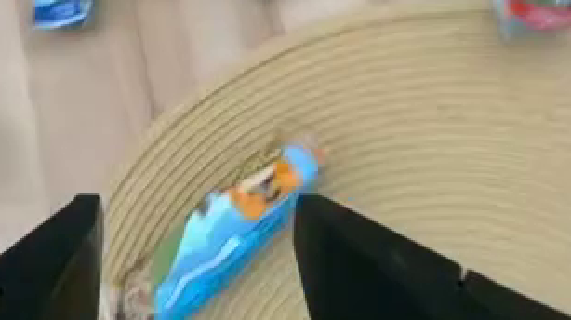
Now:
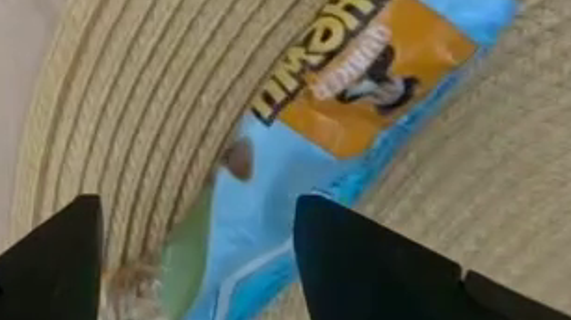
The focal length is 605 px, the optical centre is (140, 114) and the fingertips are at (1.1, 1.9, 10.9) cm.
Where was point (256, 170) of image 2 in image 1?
[208, 216]
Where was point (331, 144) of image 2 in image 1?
[243, 211]
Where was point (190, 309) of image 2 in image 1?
[162, 284]
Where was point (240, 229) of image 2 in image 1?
[195, 246]
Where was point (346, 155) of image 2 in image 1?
[249, 218]
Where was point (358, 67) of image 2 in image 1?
[258, 181]
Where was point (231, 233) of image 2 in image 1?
[190, 246]
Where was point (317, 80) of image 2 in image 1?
[241, 183]
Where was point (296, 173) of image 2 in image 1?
[224, 223]
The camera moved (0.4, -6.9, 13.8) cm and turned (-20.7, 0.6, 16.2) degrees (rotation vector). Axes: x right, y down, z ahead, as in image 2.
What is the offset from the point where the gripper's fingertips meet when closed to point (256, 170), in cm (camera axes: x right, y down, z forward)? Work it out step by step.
Same point in image 1: (208, 216)
Lens distortion: small
Without the rotation = (208, 216) rotated by (20.7, -0.6, -16.2) degrees = (197, -25)
Disparity in y = -25 - 170 = -195 px
Pixels from centre = -25 - 114 = -139 px
Depth = (focal length * move down - pixels from centre * move ahead) / disparity = (605 * (-6.9) - (-139) * 13.8) / (-195) = (-4174.5 - (-1918.2)) / (-195) = -2256.3 / (-195) = 11.6 cm
Right of the camera = (x - centre x) * depth / focal length = (256 - 140) * 11.6 / 605 = 2.2 cm
Down from the camera = (y - centre y) * depth / focal length = (170 - 114) * 11.6 / 605 = 1.1 cm
From the fingertips = (right, down, depth) - fingertips = (2.2, 1.1, 11.6) - (1.1, 1.9, 10.9) = (1.1, -0.8, 0.7) cm
Between the fingers? maybe
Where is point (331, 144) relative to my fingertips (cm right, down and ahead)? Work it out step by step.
Same point in image 1: (243, 211)
Lens distortion: small
Without the rotation = (243, 211) rotated by (20.7, -0.6, -16.2) degrees = (230, -40)
Disparity in y = -40 - 144 = -184 px
Pixels from centre = -40 - 114 = -154 px
Depth = (focal length * move down - pixels from centre * move ahead) / disparity = (605 * (-6.9) - (-154) * 13.8) / (-184) = (-4174.5 - (-2125.2)) / (-184) = -2049.3 / (-184) = 11.1 cm
Right of the camera = (x - centre x) * depth / focal length = (331 - 140) * 11.1 / 605 = 3.5 cm
Down from the camera = (y - centre y) * depth / focal length = (144 - 114) * 11.1 / 605 = 0.6 cm
From the fingertips = (right, down, depth) - fingertips = (3.5, 0.6, 11.1) - (1.1, 1.9, 10.9) = (2.4, -1.3, 0.2) cm
Between the fingers? maybe
